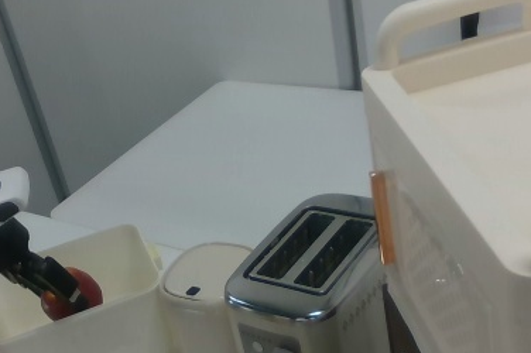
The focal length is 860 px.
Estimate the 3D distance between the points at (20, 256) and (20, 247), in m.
0.011
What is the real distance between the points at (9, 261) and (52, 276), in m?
0.056
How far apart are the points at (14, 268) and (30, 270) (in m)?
0.041
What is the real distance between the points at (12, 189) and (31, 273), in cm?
12.2
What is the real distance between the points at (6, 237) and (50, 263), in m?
0.061
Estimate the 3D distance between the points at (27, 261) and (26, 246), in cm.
2.0
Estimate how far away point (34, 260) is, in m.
1.072
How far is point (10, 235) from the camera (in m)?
1.049
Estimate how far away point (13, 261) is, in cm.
105.7
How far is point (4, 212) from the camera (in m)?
1.007
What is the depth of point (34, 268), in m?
1.070
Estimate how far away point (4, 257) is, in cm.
105.0
